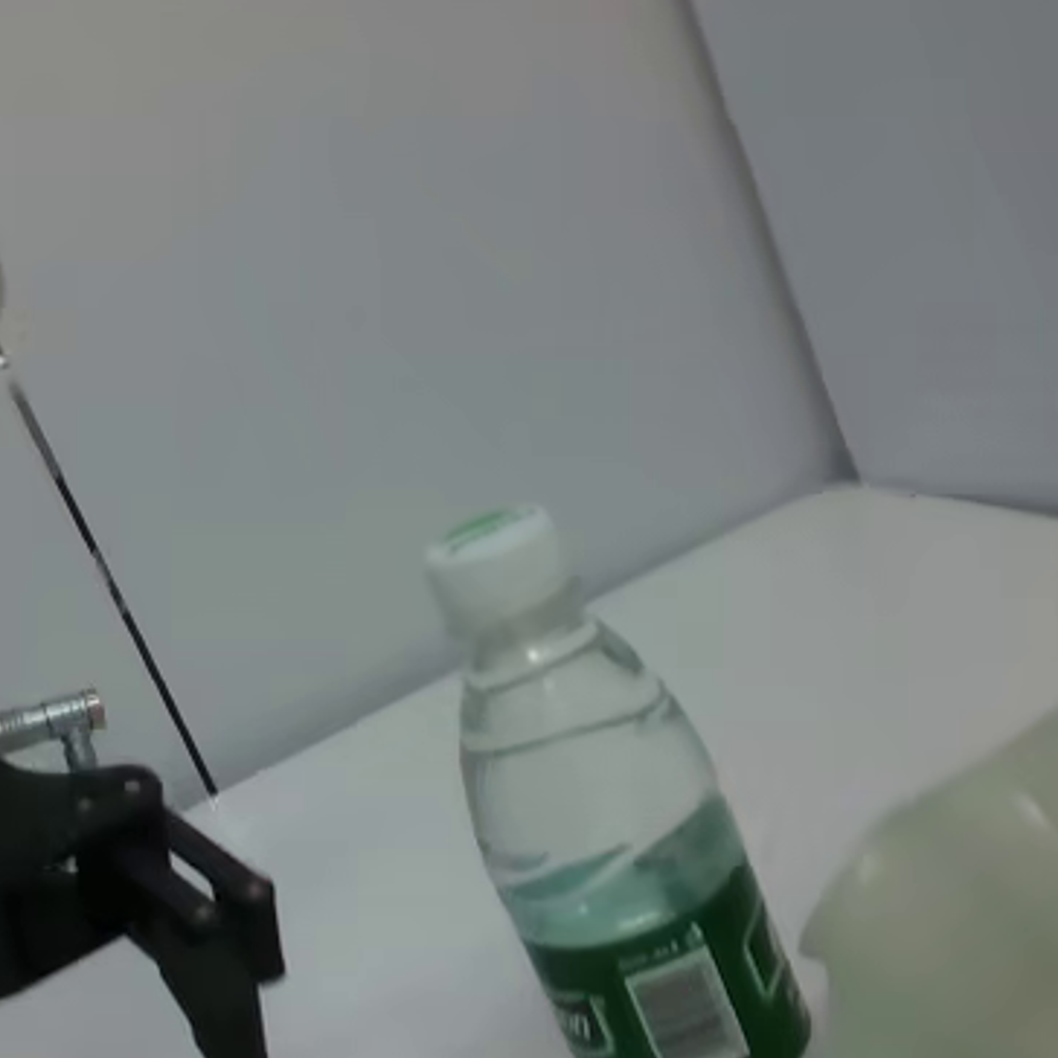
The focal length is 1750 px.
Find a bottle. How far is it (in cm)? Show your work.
Position in the image: (606, 829)
Edge pixels: (510, 909), (733, 817)
Apparent size = √((733 - 510)² + (909 - 817)²) = 241 px
Actual size ≈ 5.7 cm
Distance = focal length × actual size / apparent size = 1750 × 5.7 / 241 = 41.4 cm
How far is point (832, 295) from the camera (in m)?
0.83
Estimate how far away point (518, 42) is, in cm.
81.3
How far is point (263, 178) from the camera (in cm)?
79.4
